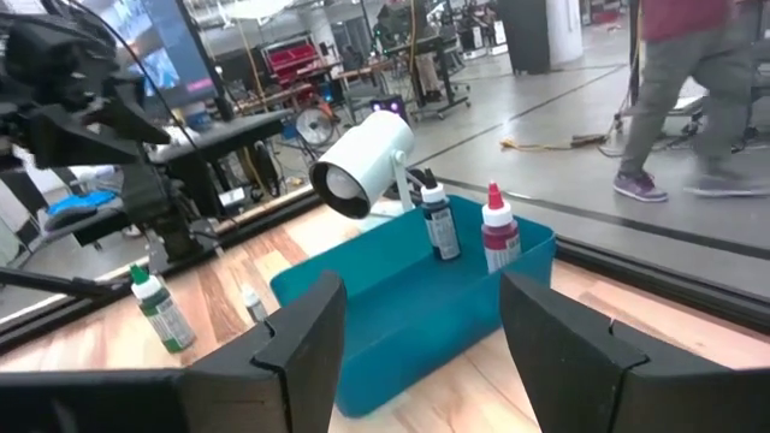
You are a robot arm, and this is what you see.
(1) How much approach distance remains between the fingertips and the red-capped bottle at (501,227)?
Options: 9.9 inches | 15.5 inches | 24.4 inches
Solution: 9.9 inches
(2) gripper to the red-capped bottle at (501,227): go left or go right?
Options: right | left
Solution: right
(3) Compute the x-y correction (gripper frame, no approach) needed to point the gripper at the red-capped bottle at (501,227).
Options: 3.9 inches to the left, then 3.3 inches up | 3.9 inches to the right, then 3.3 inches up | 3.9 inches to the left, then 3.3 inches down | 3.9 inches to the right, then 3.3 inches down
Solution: 3.9 inches to the right, then 3.3 inches down
